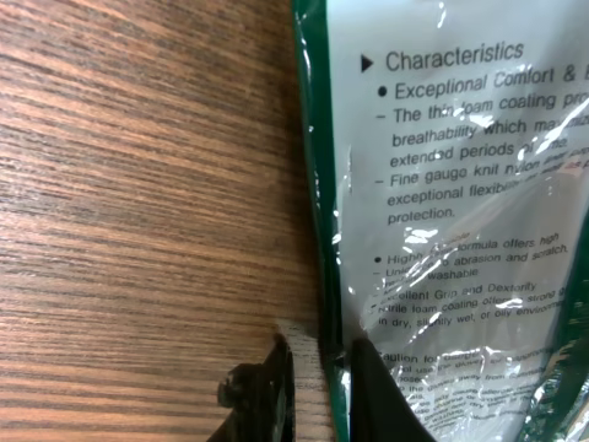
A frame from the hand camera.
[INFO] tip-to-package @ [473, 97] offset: right by 2.6cm; up by 6.2cm; back by 0.2cm
